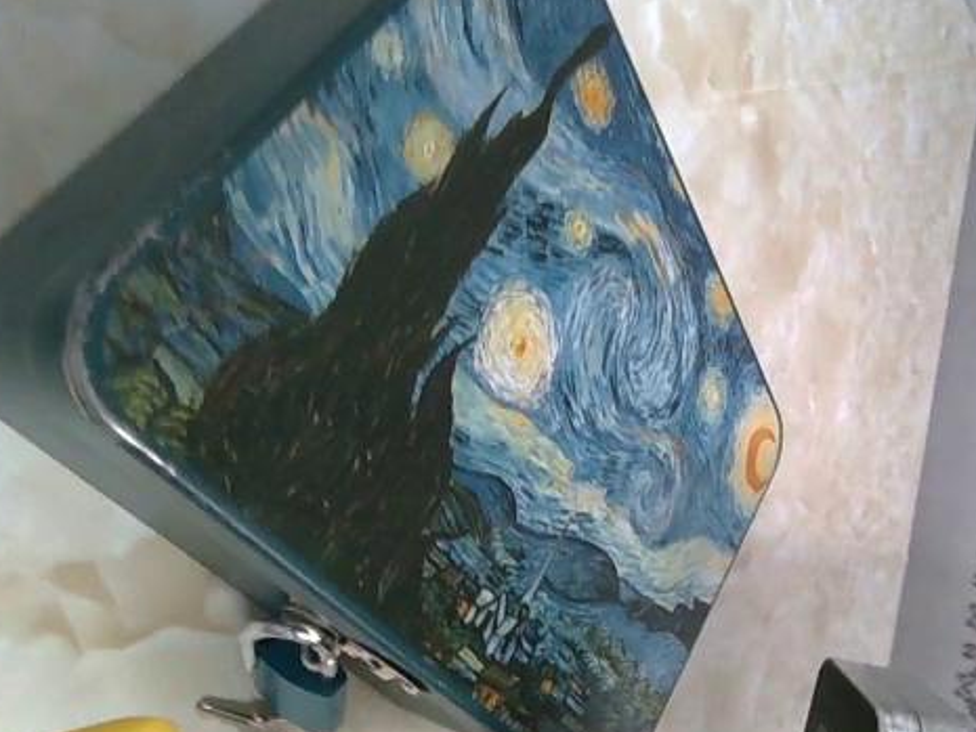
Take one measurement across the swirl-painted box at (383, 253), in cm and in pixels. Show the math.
True span ≈ 18.0 cm
Endpoints: (164, 95), (751, 519)
Span in the image = √((751 − 164)² + (519 − 95)²) = 724 px
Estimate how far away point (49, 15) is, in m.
0.156
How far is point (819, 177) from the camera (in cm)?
43.8
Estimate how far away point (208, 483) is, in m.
0.115
